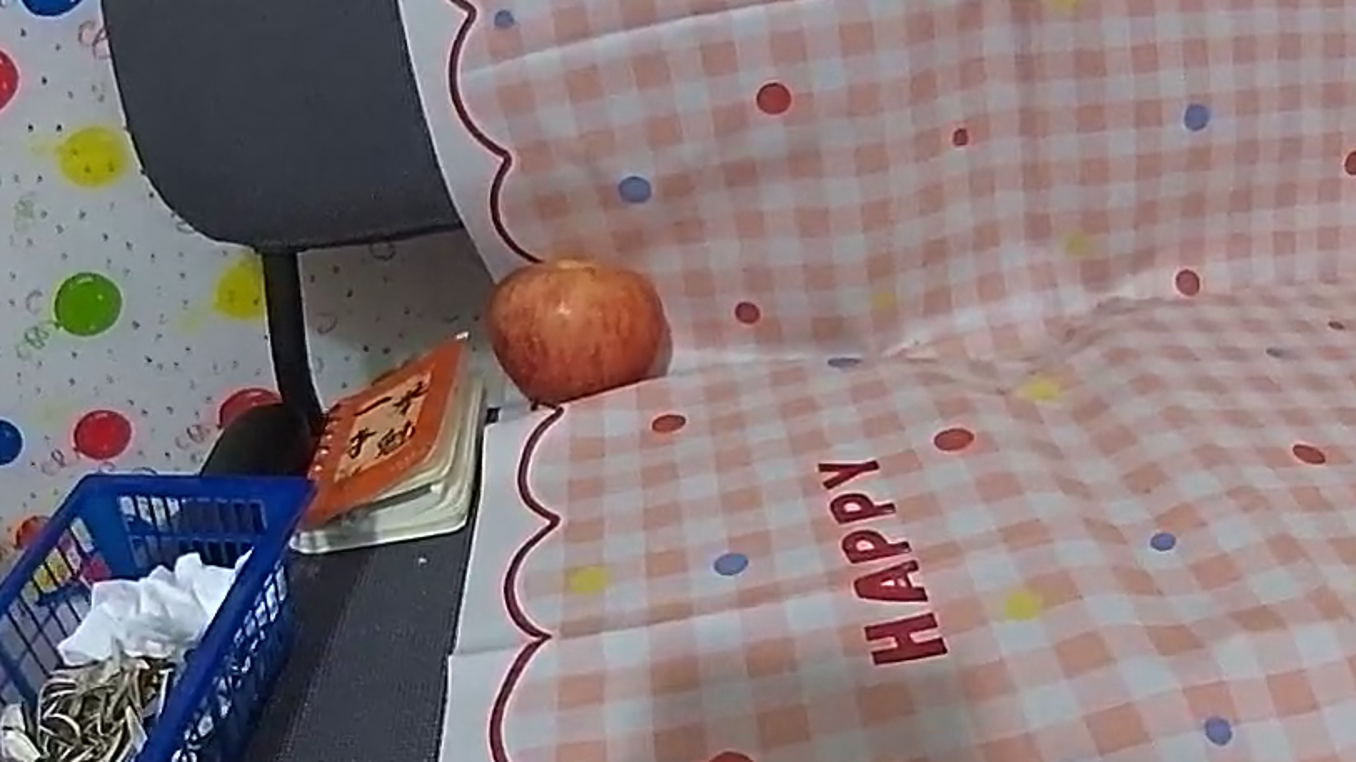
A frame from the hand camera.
1. After spinning the image half a turn, is the orange booklet on the left-hand side? Format: JSON
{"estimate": "no"}
2. If the camera turned toward the orange booklet and badly overshot, from which edge of the view would the orange booklet leave, left or right? Format: JSON
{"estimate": "right"}
